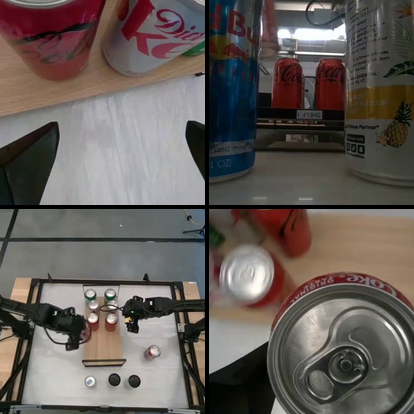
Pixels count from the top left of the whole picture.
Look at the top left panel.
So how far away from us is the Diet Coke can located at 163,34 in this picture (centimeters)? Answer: 10.5 cm
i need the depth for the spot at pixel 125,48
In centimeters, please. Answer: 14.1 cm
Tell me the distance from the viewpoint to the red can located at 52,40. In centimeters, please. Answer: 9.2 cm
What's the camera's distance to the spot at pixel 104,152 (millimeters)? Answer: 232 mm
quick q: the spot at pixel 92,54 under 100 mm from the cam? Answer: no
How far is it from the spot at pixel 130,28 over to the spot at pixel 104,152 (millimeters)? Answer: 160 mm
